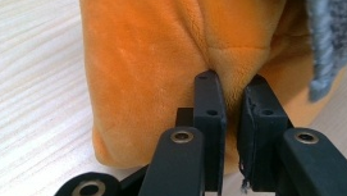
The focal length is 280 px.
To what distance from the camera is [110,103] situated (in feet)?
0.421

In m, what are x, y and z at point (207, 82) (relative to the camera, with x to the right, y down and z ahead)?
(0.012, -0.005, 0.096)

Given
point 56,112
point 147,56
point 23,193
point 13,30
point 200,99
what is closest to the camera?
point 200,99

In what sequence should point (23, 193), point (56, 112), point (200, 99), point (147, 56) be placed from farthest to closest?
1. point (56, 112)
2. point (23, 193)
3. point (147, 56)
4. point (200, 99)

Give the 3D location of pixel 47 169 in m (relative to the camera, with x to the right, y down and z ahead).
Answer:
(-0.065, 0.037, 0.156)

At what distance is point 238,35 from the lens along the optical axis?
9.8cm

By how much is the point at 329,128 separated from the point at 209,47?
0.121 metres

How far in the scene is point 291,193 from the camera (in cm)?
6.9

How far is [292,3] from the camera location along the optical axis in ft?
0.372

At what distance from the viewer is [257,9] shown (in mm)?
111

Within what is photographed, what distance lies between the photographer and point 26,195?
148 mm

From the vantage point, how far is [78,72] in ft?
0.641

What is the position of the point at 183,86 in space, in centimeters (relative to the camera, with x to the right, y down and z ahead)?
(0.4, -0.5, 10.8)

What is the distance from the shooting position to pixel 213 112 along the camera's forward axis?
8.1 centimetres

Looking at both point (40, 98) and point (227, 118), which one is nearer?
point (227, 118)

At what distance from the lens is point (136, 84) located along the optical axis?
0.403 feet

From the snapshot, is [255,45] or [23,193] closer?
[255,45]

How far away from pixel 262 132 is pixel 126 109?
59 mm

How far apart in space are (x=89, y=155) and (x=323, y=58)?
13.0 cm

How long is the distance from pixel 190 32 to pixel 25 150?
116mm

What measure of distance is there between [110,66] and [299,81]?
0.290 feet

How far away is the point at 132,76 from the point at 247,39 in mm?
57

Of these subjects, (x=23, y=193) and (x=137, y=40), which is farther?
(x=23, y=193)
